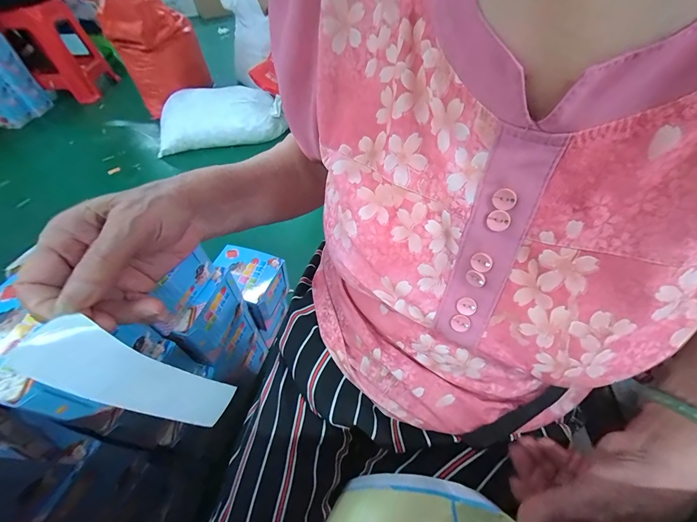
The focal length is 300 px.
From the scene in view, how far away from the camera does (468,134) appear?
0.176 m

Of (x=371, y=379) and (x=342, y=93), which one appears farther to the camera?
(x=371, y=379)

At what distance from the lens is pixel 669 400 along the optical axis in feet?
0.758

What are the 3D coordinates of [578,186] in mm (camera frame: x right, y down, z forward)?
(122, -40, 161)

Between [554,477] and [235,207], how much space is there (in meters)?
0.368

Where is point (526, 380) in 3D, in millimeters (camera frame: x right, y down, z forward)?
(138, 93, 235)

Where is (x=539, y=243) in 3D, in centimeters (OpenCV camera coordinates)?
(11.1, -1.0, 17.6)

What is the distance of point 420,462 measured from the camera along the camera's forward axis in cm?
28.4

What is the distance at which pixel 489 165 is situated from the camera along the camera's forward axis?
174mm

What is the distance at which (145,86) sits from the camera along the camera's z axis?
5.164 ft

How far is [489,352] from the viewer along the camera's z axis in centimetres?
21.4

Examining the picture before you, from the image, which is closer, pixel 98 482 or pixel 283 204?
pixel 283 204

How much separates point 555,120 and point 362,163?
11.7 centimetres

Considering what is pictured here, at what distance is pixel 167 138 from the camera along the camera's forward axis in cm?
151.5

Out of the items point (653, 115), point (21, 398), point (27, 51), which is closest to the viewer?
point (653, 115)

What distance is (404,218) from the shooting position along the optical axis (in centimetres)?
20.4

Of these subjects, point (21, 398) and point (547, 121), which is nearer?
point (547, 121)

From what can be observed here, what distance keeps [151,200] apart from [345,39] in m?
0.166

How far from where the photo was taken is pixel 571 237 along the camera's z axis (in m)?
0.170

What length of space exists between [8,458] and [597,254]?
0.553 meters

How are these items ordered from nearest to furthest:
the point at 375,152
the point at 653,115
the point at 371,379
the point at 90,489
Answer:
1. the point at 653,115
2. the point at 375,152
3. the point at 371,379
4. the point at 90,489

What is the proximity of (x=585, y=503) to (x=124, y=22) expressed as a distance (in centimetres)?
199.9

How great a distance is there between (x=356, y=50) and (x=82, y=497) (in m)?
0.616
